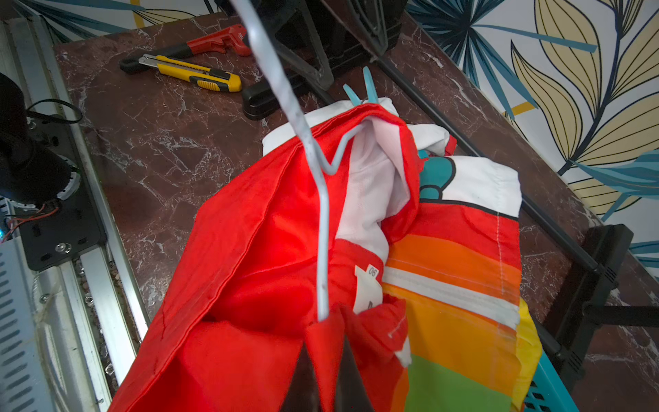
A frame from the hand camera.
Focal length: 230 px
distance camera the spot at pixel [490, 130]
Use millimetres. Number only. 482
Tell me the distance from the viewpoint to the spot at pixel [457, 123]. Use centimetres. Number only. 47.3
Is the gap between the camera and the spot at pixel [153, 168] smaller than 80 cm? yes
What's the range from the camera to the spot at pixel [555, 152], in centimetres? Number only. 48.7
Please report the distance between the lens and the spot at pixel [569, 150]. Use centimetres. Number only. 46.9
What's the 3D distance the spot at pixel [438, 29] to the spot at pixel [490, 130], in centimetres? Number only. 28.6
